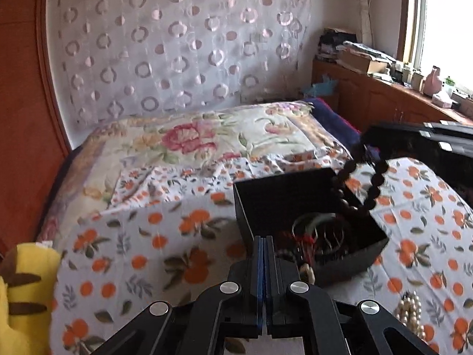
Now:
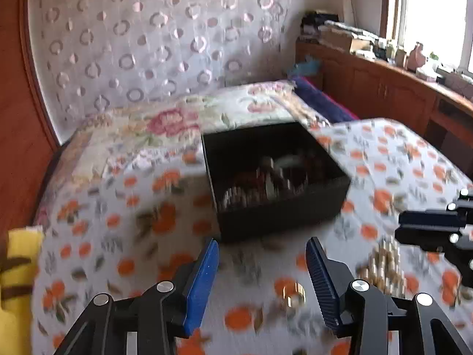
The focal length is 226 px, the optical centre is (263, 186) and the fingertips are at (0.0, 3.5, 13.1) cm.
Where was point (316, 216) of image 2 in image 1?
[350, 273]
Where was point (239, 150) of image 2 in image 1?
[274, 197]
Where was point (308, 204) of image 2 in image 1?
[347, 266]
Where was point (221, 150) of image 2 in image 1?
[254, 196]
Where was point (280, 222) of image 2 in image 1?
[318, 282]
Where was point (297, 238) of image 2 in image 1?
[331, 293]
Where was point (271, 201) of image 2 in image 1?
[316, 268]
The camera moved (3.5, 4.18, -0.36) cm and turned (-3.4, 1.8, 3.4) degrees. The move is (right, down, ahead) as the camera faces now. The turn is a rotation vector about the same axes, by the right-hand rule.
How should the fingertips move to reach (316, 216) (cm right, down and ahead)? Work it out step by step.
In image 1: (350, 273)
Lens distortion: too large to triangulate
Estimated depth ≈ 21.9 cm
Right of the camera ≈ 5.3 cm
Down from the camera ≈ 3.0 cm
Offset = (right, down, depth) - fingertips = (5.3, 3.0, 21.9) - (0.0, 3.5, 13.1) = (5.3, -0.5, 8.8) cm
Between the fingers? no
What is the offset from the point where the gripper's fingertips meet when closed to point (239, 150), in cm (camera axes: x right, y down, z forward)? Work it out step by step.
In image 1: (274, 197)
Lens distortion: small
Without the rotation = (274, 197) rotated by (3.4, -1.8, -3.4) degrees = (267, 183)
Parallax in y = 183 - 150 = 33 px
Pixels from centre = 183 - 186 = -3 px
Depth = (focal length × move down - pixels from centre × move ahead) / parallax = (226 × 4.18 - (-3) × (-0.36)) / 33 = (944.68 - 1.08) / 33 = 943.6 / 33 = 28.6 cm
Right of the camera = (x - centre x) × depth / focal length = (239 - 263) × 28.6 / 226 = -3.0 cm
Down from the camera = (y - centre y) × depth / focal length = (150 - 186) × 28.6 / 226 = -4.6 cm
Offset = (right, down, depth) - fingertips = (-3.0, -4.6, 28.6) - (0.0, 3.5, 13.1) = (-3.0, -8.1, 15.5) cm
Between the fingers? no
